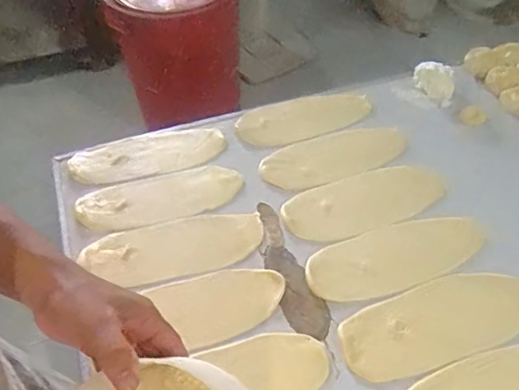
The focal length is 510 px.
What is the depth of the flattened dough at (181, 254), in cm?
62.0
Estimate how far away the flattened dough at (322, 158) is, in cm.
72.2
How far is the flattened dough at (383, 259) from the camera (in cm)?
60.4
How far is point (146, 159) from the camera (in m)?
0.734
